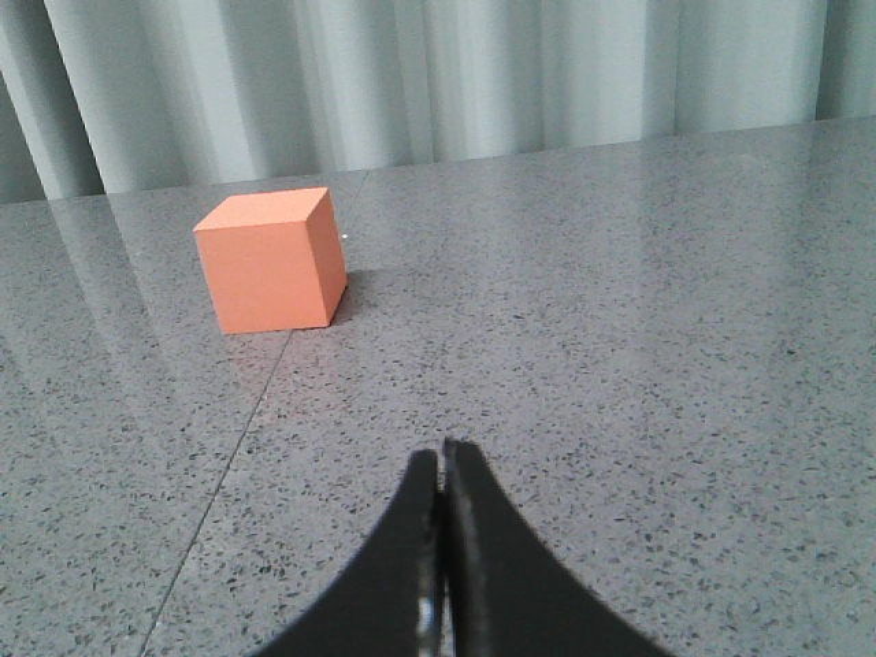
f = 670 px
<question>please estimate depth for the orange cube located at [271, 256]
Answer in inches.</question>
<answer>14 inches from the camera.</answer>
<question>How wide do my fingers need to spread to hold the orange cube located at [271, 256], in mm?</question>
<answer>About 79 millimetres, judging by the image.</answer>
